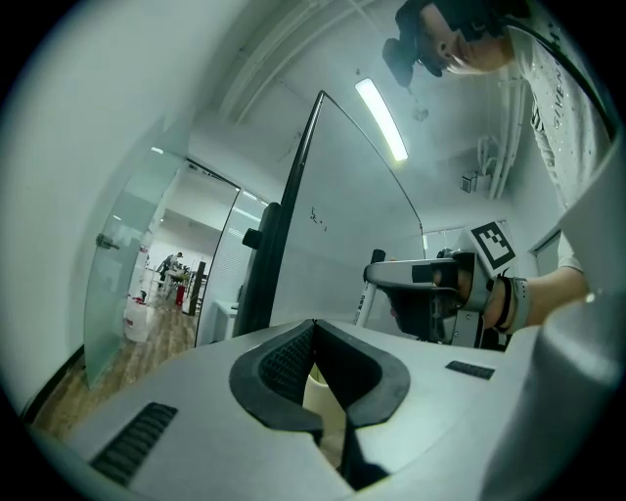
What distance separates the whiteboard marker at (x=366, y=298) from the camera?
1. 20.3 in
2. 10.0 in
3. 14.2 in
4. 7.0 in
4.
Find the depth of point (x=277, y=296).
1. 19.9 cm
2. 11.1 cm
1.
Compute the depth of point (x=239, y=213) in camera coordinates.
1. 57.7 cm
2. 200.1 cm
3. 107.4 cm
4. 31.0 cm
2.
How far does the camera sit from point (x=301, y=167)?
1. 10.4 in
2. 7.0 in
1.
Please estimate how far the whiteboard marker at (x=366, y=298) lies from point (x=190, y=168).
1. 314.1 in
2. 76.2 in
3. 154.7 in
3.
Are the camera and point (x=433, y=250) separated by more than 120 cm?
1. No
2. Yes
2.
